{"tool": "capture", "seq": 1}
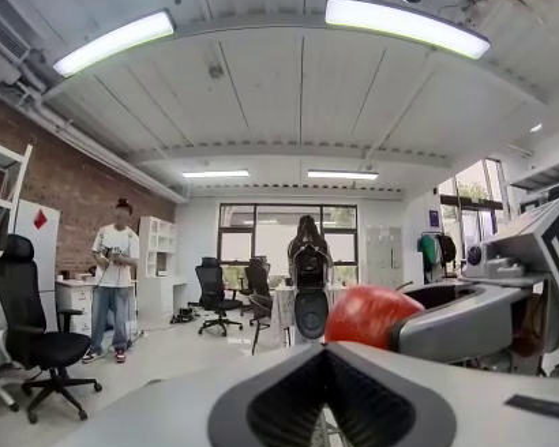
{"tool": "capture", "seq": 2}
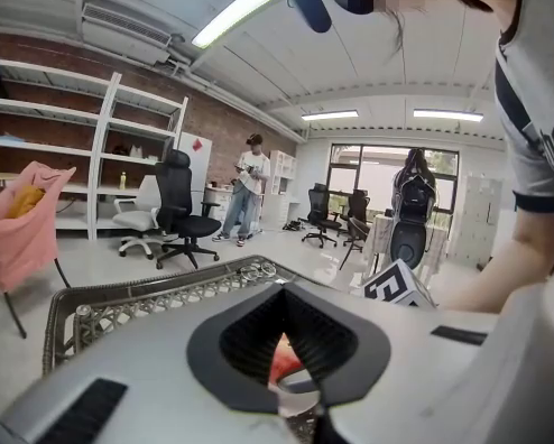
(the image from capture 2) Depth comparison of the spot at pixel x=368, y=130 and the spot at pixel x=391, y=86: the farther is the spot at pixel x=368, y=130.
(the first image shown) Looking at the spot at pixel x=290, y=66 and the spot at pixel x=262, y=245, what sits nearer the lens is the spot at pixel x=290, y=66.
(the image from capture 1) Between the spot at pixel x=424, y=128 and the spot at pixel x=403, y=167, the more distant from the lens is the spot at pixel x=403, y=167.
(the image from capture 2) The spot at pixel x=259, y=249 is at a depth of 2.2m.
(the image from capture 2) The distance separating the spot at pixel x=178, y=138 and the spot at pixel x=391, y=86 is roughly 3.1m.
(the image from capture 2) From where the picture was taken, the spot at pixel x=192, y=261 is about 1.4m away.
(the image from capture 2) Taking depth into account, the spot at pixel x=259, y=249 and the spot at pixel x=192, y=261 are 1.0m apart.
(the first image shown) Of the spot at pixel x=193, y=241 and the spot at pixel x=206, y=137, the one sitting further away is the spot at pixel x=193, y=241.
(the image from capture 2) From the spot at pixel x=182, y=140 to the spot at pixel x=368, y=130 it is 3.9m.
